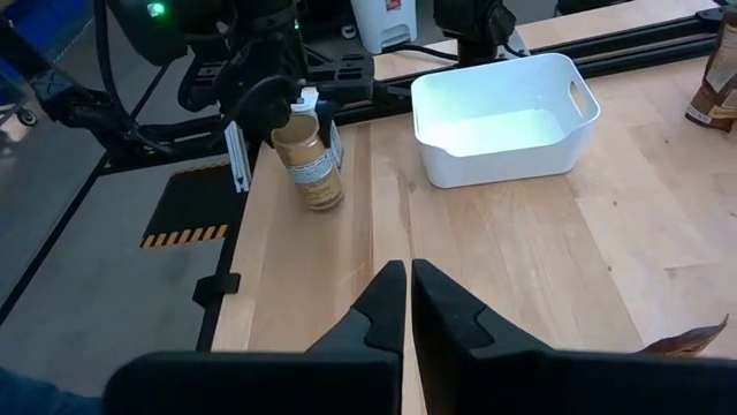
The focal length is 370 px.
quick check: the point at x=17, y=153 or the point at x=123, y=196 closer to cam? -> The point at x=123, y=196
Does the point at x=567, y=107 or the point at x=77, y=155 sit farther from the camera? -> The point at x=77, y=155
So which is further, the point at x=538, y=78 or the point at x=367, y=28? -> The point at x=367, y=28
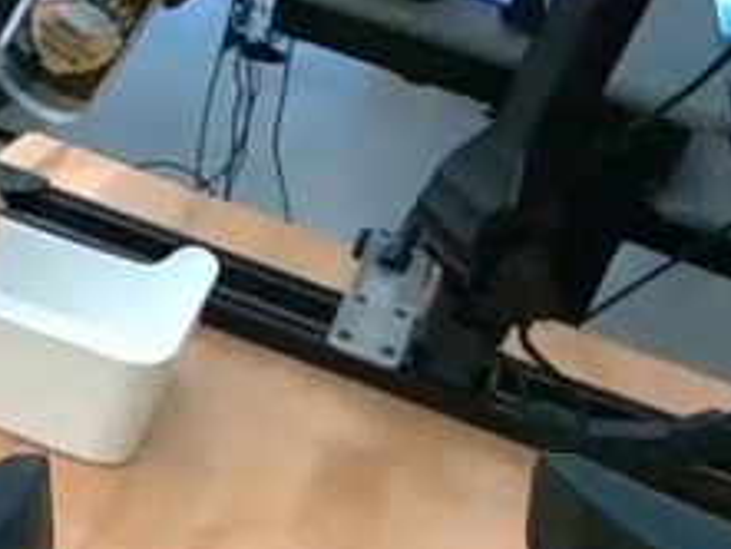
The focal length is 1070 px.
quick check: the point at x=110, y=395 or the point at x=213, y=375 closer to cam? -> The point at x=110, y=395
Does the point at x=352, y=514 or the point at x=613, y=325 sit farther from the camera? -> The point at x=613, y=325
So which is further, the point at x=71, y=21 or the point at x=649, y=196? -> The point at x=649, y=196
